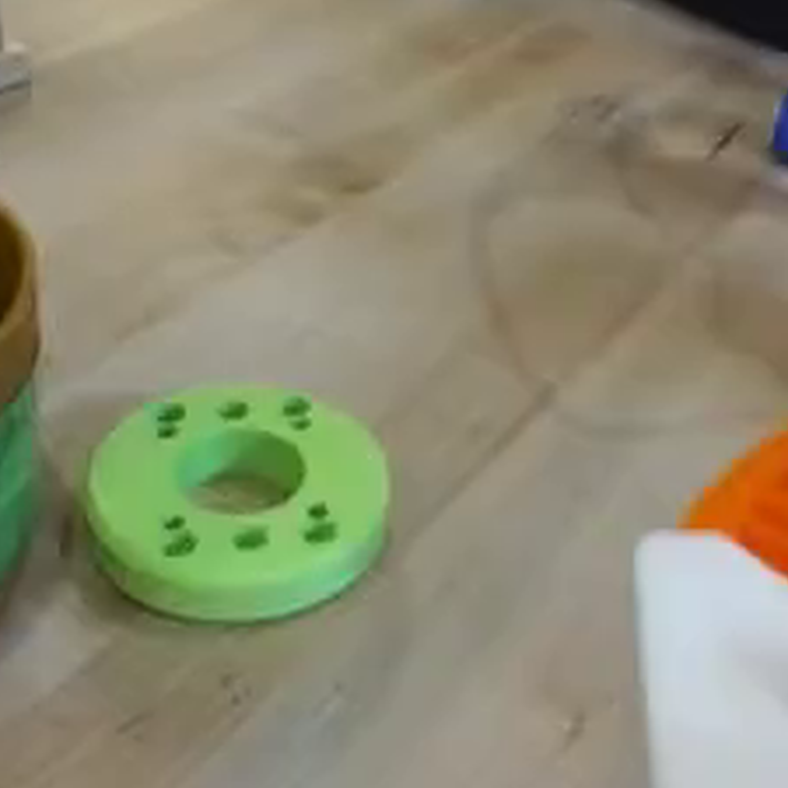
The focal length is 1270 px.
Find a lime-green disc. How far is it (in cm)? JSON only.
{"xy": [236, 485], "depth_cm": 39.8}
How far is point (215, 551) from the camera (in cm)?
35.3
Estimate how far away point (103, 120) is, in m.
0.580
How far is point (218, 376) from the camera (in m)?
0.445
